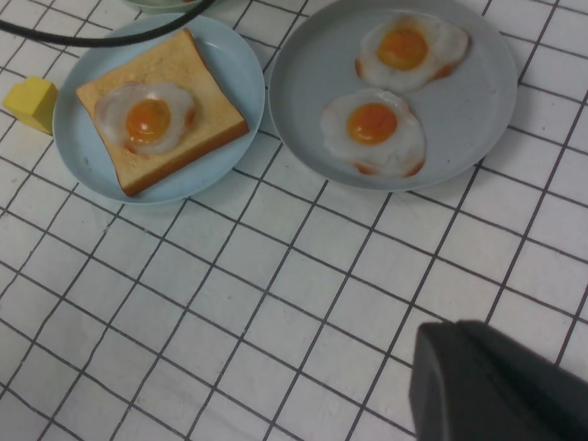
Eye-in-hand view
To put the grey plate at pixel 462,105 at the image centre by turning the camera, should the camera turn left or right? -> right
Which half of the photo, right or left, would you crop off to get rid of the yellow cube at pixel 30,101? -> left
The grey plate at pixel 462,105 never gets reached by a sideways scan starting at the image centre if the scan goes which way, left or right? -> left
